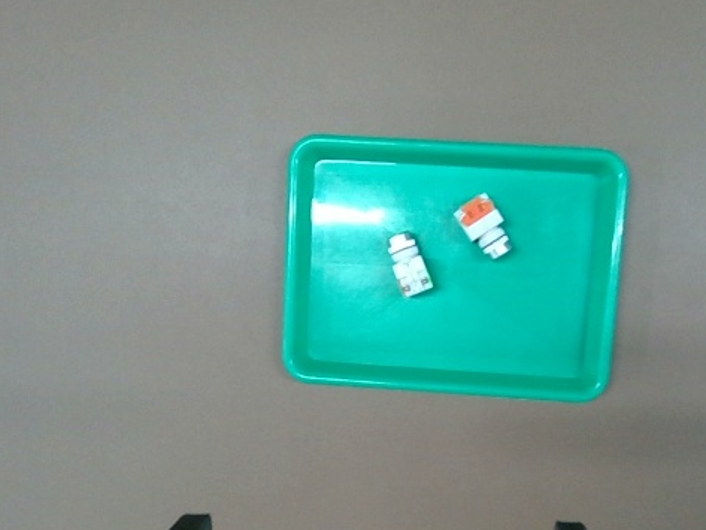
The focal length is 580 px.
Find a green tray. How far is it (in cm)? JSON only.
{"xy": [520, 323], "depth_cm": 61.3}
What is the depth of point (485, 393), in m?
0.599
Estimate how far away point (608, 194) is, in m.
0.580
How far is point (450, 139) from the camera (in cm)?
59.3
